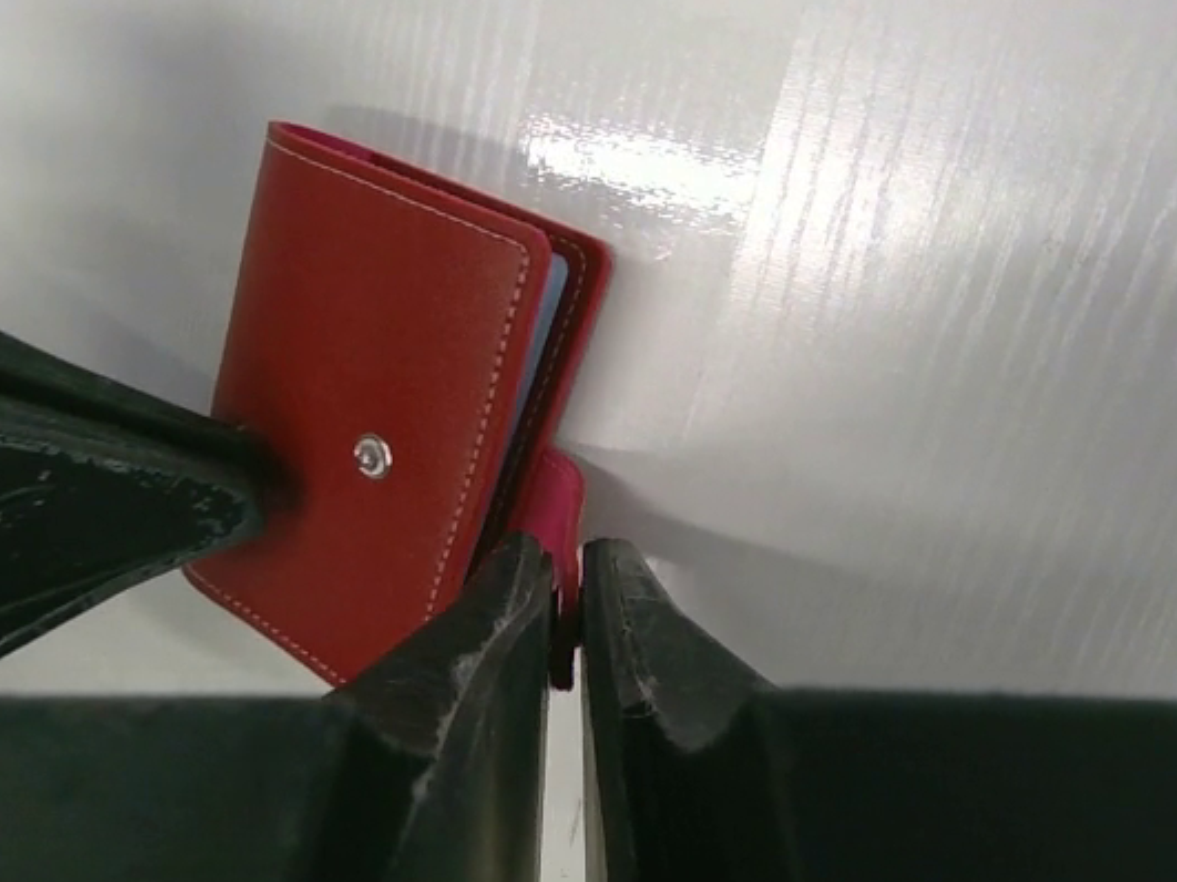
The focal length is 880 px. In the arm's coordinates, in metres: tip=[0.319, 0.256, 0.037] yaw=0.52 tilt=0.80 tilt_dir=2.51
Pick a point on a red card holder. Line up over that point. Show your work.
Red card holder: at (389, 298)
Going straight down, the gripper lands at: (622, 525)
Offset right in the picture ≈ -0.035 m
Offset up in the picture ≈ 0.044 m
Picture right, in the arm's axes = (cos(yaw), sin(yaw)) = (cos(0.52), sin(0.52)) = (0.868, 0.497)
Picture up, in the arm's axes = (-sin(yaw), cos(yaw)) = (-0.497, 0.868)
Move = offset right × picture right + offset up × picture up = -0.035 × (0.868, 0.497) + 0.044 × (-0.497, 0.868) = (-0.052, 0.021) m
Goal = tip + move = (0.319, 0.256) + (-0.052, 0.021) = (0.267, 0.277) m
Length of the move = √((-0.052)² + 0.021²) = 0.056 m
Lined up before moving (within 0.02 m)? 0.056 ≥ 0.02, so no
